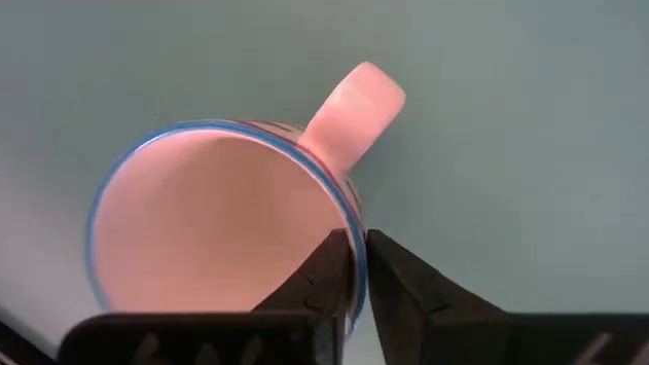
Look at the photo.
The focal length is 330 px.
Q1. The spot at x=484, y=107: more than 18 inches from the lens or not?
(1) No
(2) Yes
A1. (1)

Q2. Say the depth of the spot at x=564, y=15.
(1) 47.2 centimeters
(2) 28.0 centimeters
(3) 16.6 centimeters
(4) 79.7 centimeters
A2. (3)

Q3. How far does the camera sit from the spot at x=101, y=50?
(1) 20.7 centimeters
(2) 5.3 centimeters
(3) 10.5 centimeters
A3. (1)

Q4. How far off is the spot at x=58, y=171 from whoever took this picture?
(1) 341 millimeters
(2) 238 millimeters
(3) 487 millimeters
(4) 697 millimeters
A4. (2)

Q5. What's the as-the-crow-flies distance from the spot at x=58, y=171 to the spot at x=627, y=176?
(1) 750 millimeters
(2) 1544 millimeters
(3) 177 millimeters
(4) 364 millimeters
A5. (4)

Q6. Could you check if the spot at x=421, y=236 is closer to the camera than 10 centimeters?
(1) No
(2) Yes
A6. (1)

